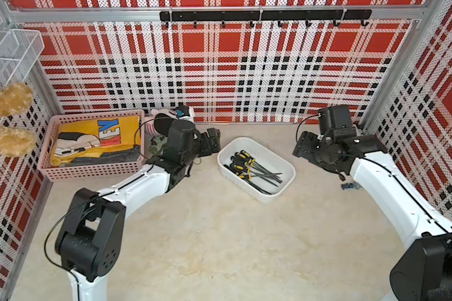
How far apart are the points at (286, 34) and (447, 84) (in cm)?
46.6
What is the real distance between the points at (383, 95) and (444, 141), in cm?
30.8
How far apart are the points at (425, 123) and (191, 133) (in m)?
0.726
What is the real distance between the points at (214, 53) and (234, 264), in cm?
66.7
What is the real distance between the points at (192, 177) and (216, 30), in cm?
48.2
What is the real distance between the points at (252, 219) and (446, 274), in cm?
55.4
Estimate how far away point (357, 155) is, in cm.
58.0
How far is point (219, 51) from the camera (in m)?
1.045
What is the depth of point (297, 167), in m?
1.117
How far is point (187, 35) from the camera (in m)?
0.988
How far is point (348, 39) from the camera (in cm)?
100.6
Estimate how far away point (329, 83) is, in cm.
115.0
